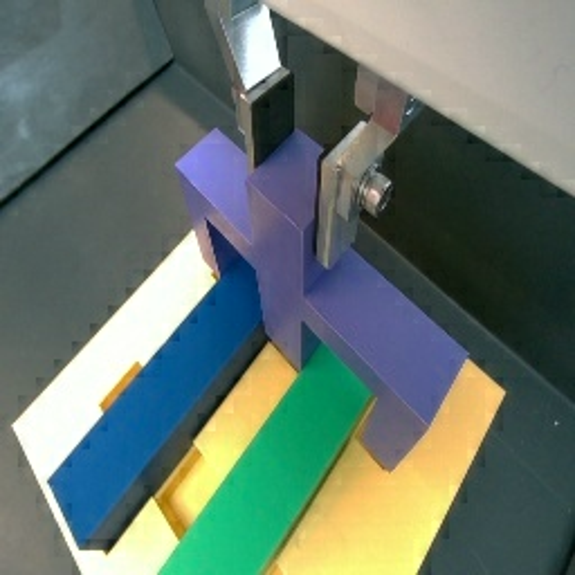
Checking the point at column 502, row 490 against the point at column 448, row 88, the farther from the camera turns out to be the point at column 502, row 490.
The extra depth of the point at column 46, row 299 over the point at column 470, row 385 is 11 centimeters.
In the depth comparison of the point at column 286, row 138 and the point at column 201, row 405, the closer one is the point at column 286, row 138.
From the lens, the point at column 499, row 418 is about 26 centimeters away.
